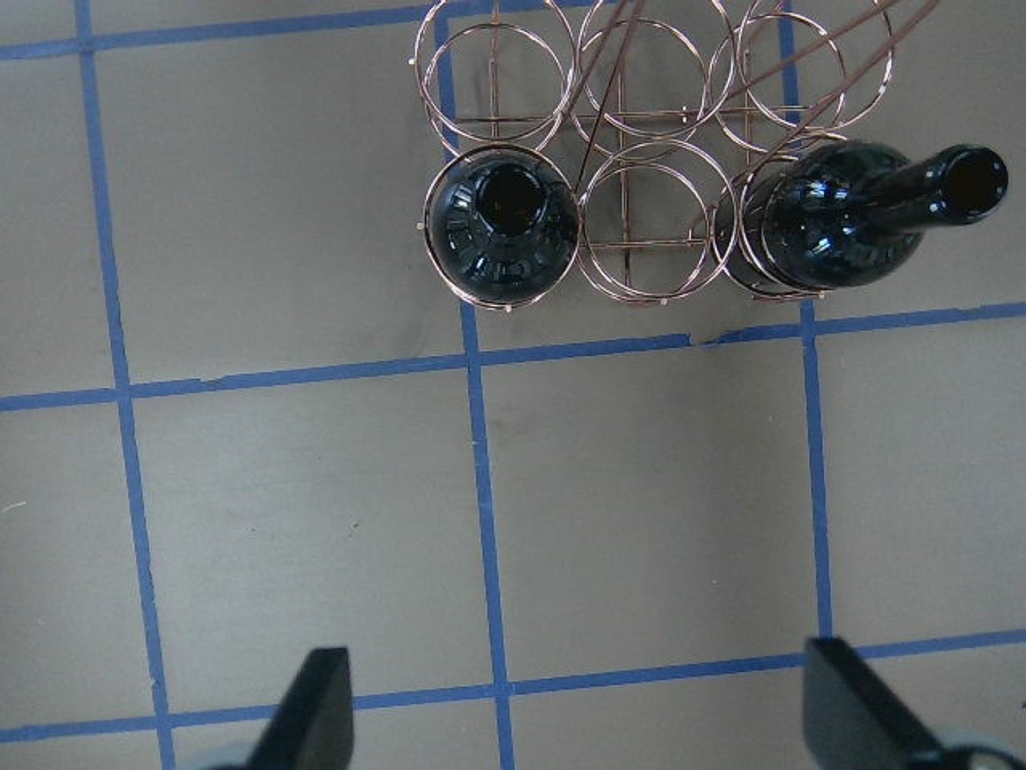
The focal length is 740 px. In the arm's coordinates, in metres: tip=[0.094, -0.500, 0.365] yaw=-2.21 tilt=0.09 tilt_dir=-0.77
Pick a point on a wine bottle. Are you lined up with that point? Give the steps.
Wine bottle: at (845, 212)
Where the gripper would land: (530, 462)
Error right in the picture ≈ 0.142 m
Error up in the picture ≈ 0.134 m
Picture right, in the arm's axes = (cos(yaw), sin(yaw)) = (cos(-2.21), sin(-2.21)) = (-0.597, -0.803)
Picture up, in the arm's axes = (-sin(yaw), cos(yaw)) = (0.803, -0.597)
Move = error right × picture right + error up × picture up = 0.142 × (-0.597, -0.803) + 0.134 × (0.803, -0.597) = (0.023, -0.194) m
Goal = tip + move = (0.094, -0.500) + (0.023, -0.194) = (0.117, -0.694) m
Length of the move = √(0.023² + (-0.194)²) = 0.195 m
Lined up (within 0.02 m)? 0.195 ≥ 0.02, so no
